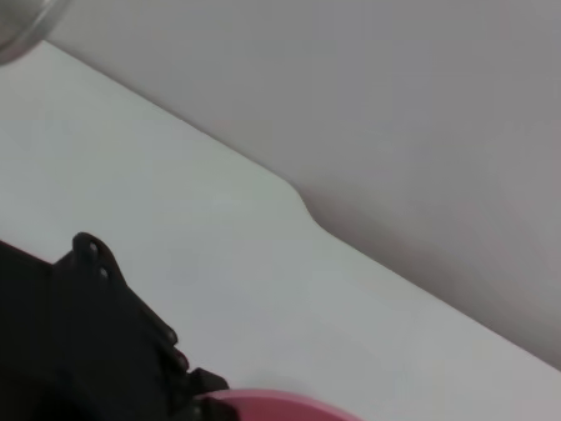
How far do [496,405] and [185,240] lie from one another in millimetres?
215

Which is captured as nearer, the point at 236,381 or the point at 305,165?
the point at 236,381

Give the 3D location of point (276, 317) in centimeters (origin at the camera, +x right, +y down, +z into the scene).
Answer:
(-0.2, 6.6, 46.7)

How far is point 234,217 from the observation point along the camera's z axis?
527 mm

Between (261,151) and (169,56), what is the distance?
0.337ft

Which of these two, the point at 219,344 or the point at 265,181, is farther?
the point at 265,181

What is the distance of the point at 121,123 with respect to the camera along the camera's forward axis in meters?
0.589

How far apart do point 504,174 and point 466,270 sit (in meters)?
0.081

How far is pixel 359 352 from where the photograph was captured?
456 mm

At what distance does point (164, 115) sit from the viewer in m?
0.604

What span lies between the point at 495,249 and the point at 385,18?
15.7cm

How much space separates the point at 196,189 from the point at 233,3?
0.134 m

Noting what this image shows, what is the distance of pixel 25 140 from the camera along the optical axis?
558 mm

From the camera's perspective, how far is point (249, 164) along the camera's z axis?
1.879ft

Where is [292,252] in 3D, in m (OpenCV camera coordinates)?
(0.008, 0.029, 0.510)

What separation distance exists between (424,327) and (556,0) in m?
0.207

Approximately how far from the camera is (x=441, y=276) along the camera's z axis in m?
0.515

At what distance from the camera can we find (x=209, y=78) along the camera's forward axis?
0.555 meters

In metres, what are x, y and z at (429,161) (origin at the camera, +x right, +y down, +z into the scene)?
(0.092, -0.030, 0.473)

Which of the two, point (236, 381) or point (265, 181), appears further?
point (265, 181)

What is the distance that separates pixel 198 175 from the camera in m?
0.555
